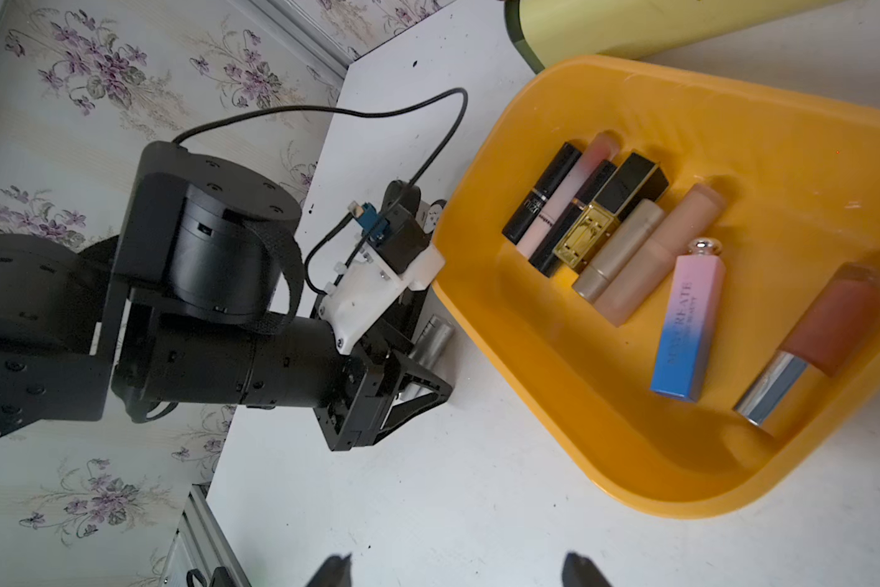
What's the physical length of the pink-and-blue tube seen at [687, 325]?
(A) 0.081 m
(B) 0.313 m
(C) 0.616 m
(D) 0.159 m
A
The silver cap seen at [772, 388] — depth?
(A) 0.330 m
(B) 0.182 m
B
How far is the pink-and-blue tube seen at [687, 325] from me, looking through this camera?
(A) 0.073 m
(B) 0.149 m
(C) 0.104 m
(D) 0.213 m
D
